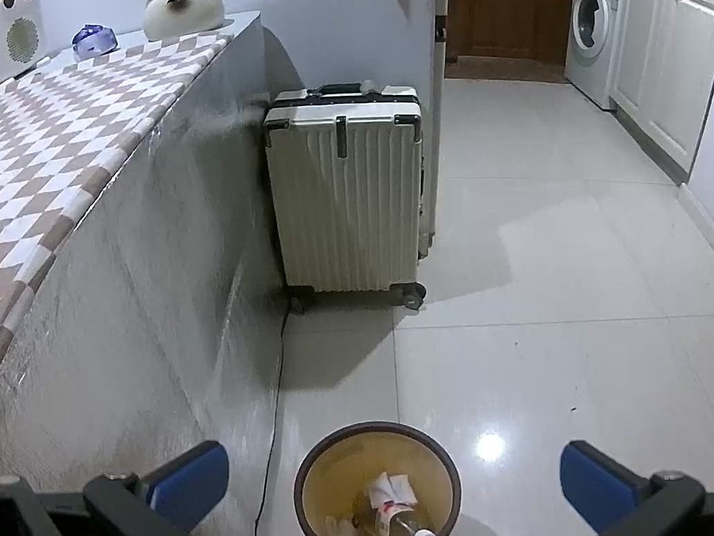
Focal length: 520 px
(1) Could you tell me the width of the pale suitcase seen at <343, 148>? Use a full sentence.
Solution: Edge to edge, the pale suitcase seen at <343, 148> spans 34.3 cm.
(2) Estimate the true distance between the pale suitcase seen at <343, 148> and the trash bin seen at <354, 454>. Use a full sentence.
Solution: The Euclidean distance from the pale suitcase seen at <343, 148> to the trash bin seen at <354, 454> measures 64.1 cm.
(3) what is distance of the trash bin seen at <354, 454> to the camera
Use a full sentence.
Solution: The z-distance from the camera to the trash bin seen at <354, 454> is 85.8 cm.
